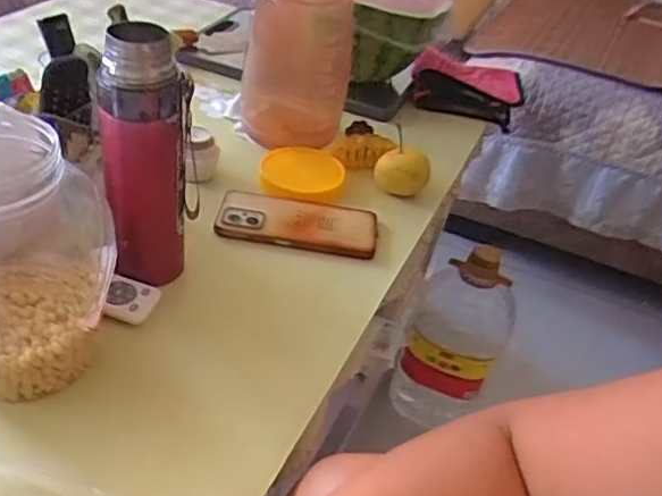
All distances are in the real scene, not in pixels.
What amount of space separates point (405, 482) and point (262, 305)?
0.867 ft

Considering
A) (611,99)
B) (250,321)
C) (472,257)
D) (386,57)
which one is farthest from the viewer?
(611,99)

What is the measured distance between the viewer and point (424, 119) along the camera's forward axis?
91.5 centimetres

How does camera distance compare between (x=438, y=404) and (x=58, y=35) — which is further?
(x=438, y=404)

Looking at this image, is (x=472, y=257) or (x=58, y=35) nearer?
(x=58, y=35)

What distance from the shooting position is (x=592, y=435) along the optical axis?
0.333m

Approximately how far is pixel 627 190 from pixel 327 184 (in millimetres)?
838

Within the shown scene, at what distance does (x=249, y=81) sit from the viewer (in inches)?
34.12

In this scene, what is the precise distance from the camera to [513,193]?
136.6 cm

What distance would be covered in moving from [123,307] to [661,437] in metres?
0.395

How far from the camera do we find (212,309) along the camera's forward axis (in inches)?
21.72

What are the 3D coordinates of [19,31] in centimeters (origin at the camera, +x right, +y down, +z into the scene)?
(-46.1, -32.1, 92.6)

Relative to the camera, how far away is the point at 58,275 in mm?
485

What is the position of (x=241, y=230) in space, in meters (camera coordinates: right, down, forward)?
(-0.090, -0.017, 0.631)

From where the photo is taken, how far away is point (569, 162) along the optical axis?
134.3cm

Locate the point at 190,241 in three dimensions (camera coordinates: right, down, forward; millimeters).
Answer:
(-136, -6, 605)

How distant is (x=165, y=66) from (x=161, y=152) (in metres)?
0.070

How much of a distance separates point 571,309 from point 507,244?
0.645ft

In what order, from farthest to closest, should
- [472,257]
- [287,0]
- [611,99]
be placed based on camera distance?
[611,99] > [472,257] > [287,0]

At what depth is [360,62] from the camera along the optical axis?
864 millimetres

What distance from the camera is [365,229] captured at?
659mm

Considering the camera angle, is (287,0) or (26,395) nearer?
(26,395)

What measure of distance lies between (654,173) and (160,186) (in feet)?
3.505
